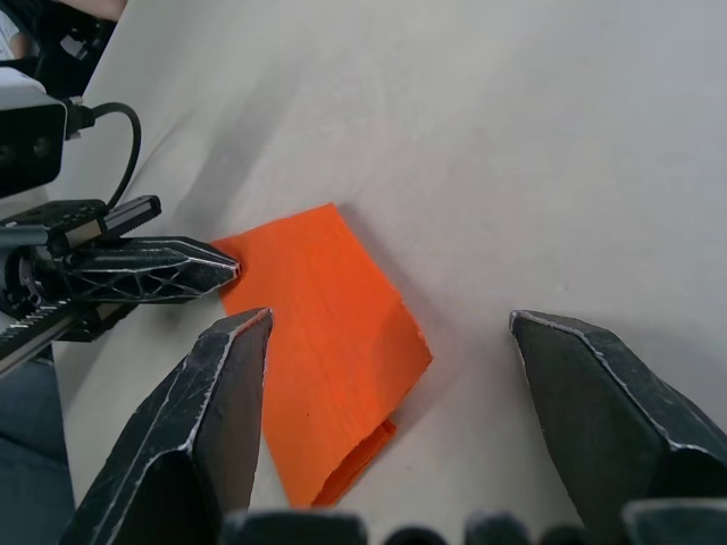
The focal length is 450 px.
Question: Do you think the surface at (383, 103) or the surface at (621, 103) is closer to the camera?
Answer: The surface at (621, 103)

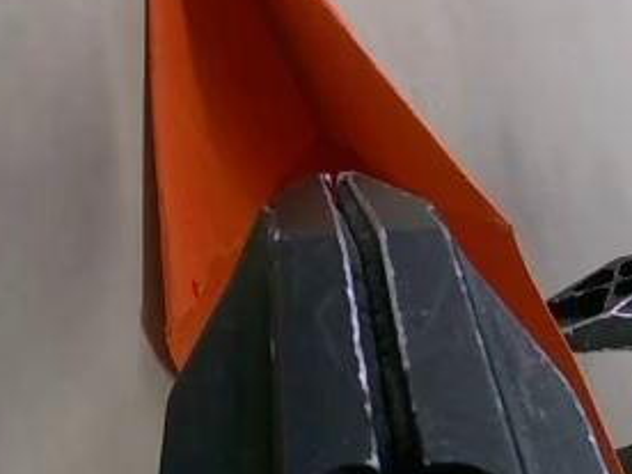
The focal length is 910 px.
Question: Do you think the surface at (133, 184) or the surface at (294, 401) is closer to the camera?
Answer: The surface at (294, 401)

